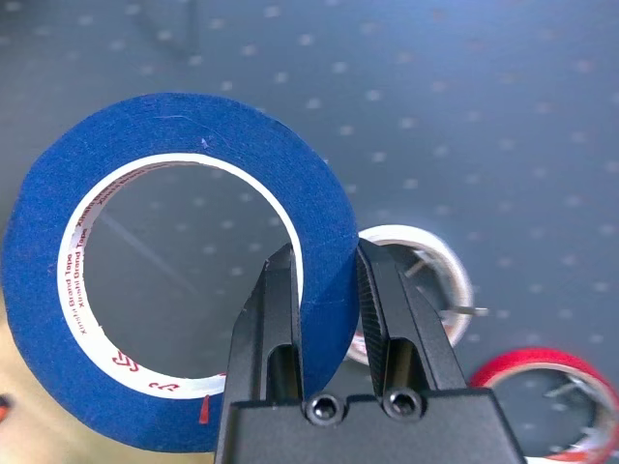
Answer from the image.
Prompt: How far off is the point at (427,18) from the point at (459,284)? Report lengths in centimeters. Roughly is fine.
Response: ~16 centimeters

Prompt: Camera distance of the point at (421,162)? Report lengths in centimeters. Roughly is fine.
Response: ~24 centimeters

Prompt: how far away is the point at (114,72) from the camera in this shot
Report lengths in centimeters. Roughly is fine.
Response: ~27 centimeters

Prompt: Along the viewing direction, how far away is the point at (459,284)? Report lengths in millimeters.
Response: ~250 millimeters

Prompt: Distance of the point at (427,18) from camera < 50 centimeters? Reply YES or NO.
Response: YES

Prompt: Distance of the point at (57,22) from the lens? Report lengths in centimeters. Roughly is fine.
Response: ~26 centimeters

